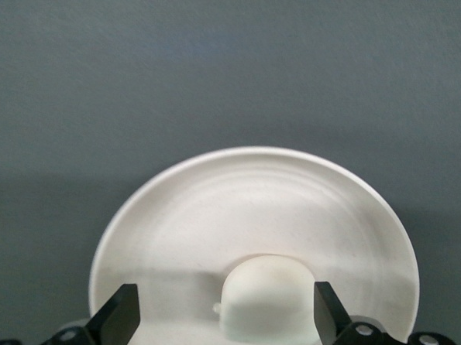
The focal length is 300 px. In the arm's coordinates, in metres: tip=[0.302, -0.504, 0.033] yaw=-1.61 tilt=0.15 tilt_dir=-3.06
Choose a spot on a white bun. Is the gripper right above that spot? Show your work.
White bun: at (267, 303)
Where the gripper would land: (229, 281)
Error right in the picture ≈ 0.023 m
Error up in the picture ≈ -0.011 m
Picture right, in the arm's axes = (cos(yaw), sin(yaw)) = (cos(-1.61), sin(-1.61)) = (-0.039, -0.999)
Picture up, in the arm's axes = (-sin(yaw), cos(yaw)) = (0.999, -0.039)
Move = error right * picture right + error up * picture up = 0.023 * (-0.039, -0.999) + (-0.011) * (0.999, -0.039) = (-0.012, -0.023) m
New position = tip + move = (0.302, -0.504) + (-0.012, -0.023) = (0.290, -0.527) m
Length of the move = sqrt((-0.012)^2 + (-0.023)^2) = 0.026 m
Lined up (within 0.02 m)? 0.026 >= 0.02, so no
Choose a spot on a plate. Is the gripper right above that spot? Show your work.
Plate: at (228, 201)
Where the gripper would land: (229, 281)
Error right in the picture ≈ 0.001 m
Error up in the picture ≈ 0.048 m
Picture right, in the arm's axes = (cos(yaw), sin(yaw)) = (cos(-1.61), sin(-1.61)) = (-0.039, -0.999)
Picture up, in the arm's axes = (-sin(yaw), cos(yaw)) = (0.999, -0.039)
Move = error right * picture right + error up * picture up = 0.001 * (-0.039, -0.999) + 0.048 * (0.999, -0.039) = (0.048, -0.003) m
New position = tip + move = (0.302, -0.504) + (0.048, -0.003) = (0.350, -0.507) m
Length of the move = sqrt(0.048^2 + (-0.003)^2) = 0.048 m
Lined up (within 0.02 m)? 0.048 >= 0.02, so no
